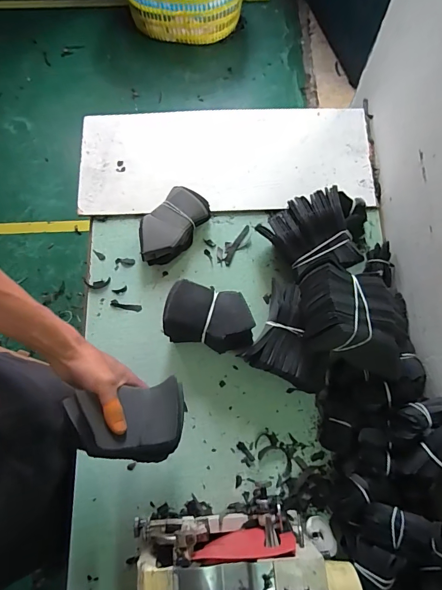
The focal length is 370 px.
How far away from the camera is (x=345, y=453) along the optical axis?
0.55 metres

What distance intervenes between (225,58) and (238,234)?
1.34 meters

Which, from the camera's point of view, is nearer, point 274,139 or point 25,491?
point 25,491

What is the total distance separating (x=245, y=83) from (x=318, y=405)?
1525 millimetres

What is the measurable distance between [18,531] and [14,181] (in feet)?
4.80

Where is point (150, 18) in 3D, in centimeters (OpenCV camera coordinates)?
(-29.5, -114.1, 159.9)

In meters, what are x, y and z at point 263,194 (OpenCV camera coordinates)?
(0.077, -0.183, 0.699)

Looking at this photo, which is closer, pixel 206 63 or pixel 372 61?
pixel 372 61

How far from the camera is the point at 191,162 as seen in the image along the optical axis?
0.71 metres

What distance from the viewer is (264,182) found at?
0.71m

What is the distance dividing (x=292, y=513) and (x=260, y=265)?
0.40m

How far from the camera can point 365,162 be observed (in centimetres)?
72.5

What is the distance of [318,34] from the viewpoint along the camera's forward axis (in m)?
1.74

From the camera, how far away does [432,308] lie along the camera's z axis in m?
0.56

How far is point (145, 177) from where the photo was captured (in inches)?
27.77

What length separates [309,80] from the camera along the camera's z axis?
164.1 cm

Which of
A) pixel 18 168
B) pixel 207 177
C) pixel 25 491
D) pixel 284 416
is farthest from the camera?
pixel 18 168

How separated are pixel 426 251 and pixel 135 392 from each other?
47.4cm

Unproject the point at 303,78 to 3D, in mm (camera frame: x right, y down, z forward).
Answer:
(348, -920, 1647)

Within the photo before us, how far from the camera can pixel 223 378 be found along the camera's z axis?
0.60 meters

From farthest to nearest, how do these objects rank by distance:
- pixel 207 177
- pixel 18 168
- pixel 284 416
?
1. pixel 18 168
2. pixel 207 177
3. pixel 284 416

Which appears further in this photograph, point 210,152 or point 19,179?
point 19,179

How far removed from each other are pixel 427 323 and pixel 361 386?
140 millimetres
